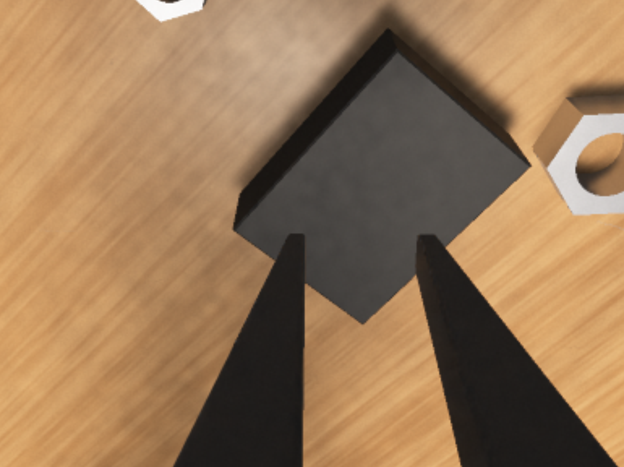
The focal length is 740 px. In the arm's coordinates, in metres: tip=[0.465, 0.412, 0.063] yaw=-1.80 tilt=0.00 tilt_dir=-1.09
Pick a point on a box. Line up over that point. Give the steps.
Box: at (378, 177)
Going straight down, the gripper lands at: (337, 72)
Error right in the picture: about 0.014 m
Error up in the picture: about -0.029 m
Picture right, in the arm's axes = (cos(yaw), sin(yaw)) = (cos(-1.80), sin(-1.80)) = (-0.227, -0.974)
Picture up, in the arm's axes = (-sin(yaw), cos(yaw)) = (0.974, -0.227)
Move = error right * picture right + error up * picture up = 0.014 * (-0.227, -0.974) + (-0.029) * (0.974, -0.227) = (-0.031, -0.007) m
Goal = tip + move = (0.465, 0.412) + (-0.031, -0.007) = (0.434, 0.405) m
Length of the move = sqrt((-0.031)^2 + (-0.007)^2) = 0.032 m
Lined up before moving (within 0.02 m)? 0.032 >= 0.02, so no
